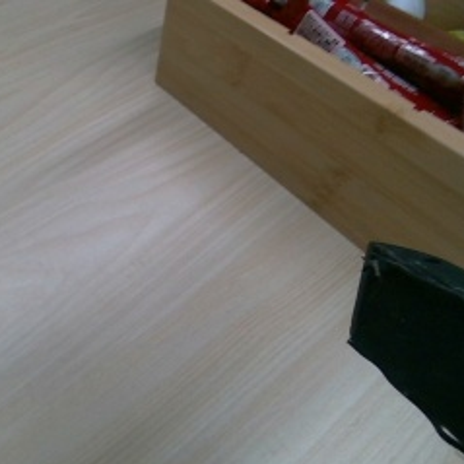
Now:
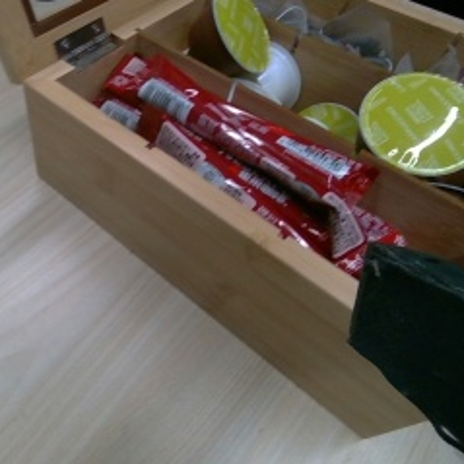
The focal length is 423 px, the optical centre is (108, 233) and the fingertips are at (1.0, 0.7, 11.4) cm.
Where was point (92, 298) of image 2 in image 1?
[201, 183]
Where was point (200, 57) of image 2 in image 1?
out of view
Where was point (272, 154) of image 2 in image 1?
[412, 43]
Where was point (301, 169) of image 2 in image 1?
[442, 55]
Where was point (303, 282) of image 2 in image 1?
[438, 148]
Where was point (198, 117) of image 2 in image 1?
[338, 13]
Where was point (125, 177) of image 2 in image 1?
[259, 64]
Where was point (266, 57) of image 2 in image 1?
out of view
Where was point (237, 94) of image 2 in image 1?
[370, 5]
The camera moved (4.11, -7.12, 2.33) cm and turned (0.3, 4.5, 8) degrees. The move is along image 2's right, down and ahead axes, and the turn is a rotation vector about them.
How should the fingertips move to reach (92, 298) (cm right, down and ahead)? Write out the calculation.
Match in image 1: (201, 183)
Lens distortion: small
Corrected for the turn = (201, 183) rotated by (-0.3, -4.5, -8) degrees = (159, 176)
Disparity in y = 176 − 298 = -122 px
Pixels from centre = 176 − 233 = -57 px
Depth = (focal length × move down − pixels from centre × move ahead) / disparity = (423 × (-7.12) − (-57) × 2.33) / (-122) = (-3011.76 − (-132.81)) / (-122) = -2878.95 / (-122) = 23.6 cm
Right of the camera = (x − centre x) × depth / focal length = (92 − 108) × 23.6 / 423 = -0.9 cm
Down from the camera = (y − centre y) × depth / focal length = (298 − 233) × 23.6 / 423 = 3.6 cm
From the fingertips = (right, down, depth) − fingertips = (-0.9, 3.6, 23.6) − (1.0, 0.7, 11.4) = (-1.9, 2.9, 12.2) cm
Between the fingers? no
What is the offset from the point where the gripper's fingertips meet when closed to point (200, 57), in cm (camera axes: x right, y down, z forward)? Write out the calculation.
Match in image 1: out of view, so can't triangulate
Depth by eye ≈ 24.7 cm
Right of the camera = (x − centre x) × depth / focal length = (200 − 108) × 24.7 / 423 = 5.4 cm
Down from the camera = (y − centre y) × depth / focal length = (57 − 233) × 24.7 / 423 = -10.3 cm
From the fingertips = (right, down, depth) − fingertips = (5.4, -10.3, 24.7) − (1.0, 0.7, 11.4) = (4.4, -11.0, 13.3) cm
Between the fingers? no
